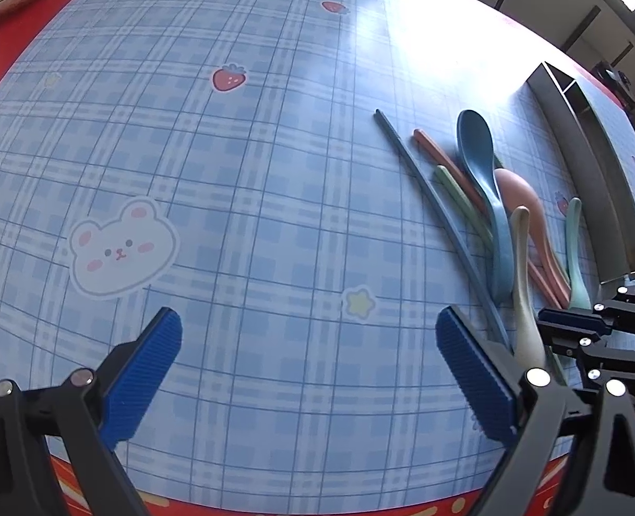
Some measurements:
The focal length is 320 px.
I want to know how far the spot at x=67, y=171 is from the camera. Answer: 15.5 cm
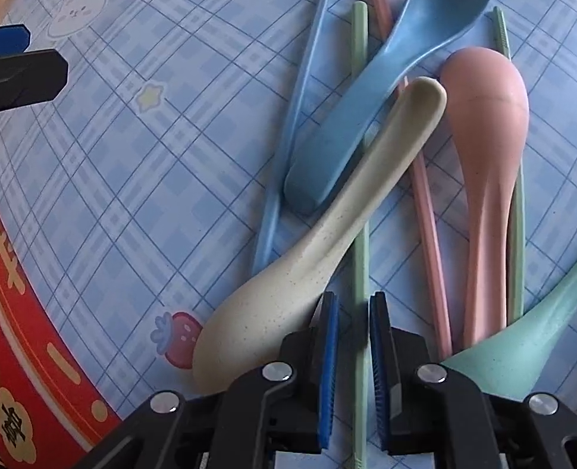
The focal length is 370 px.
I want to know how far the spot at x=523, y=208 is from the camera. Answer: 11.9 cm
